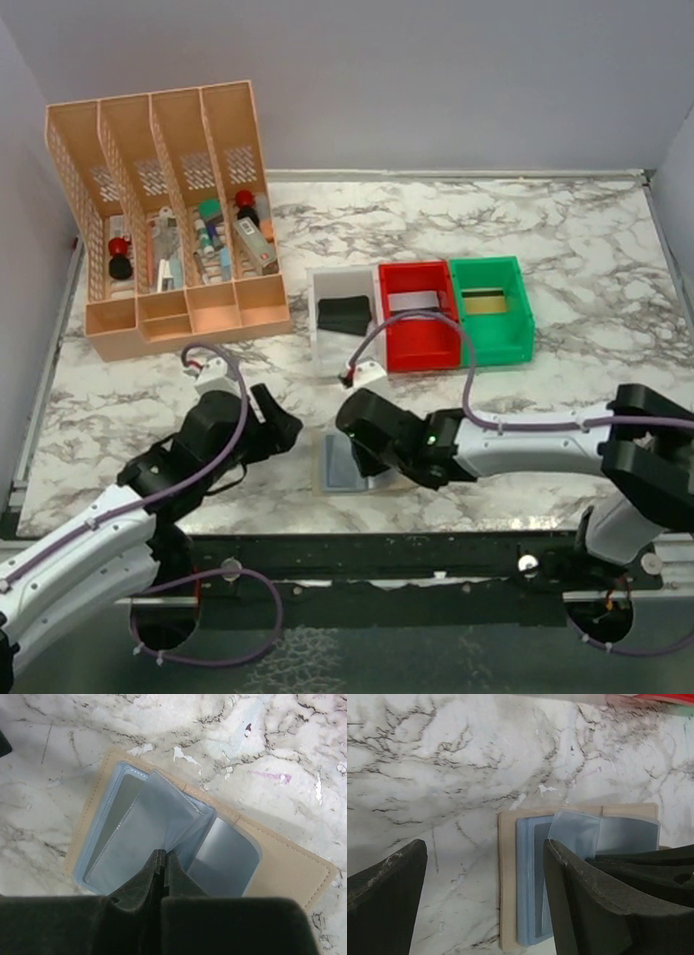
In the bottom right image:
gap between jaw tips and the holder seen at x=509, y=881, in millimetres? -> 82
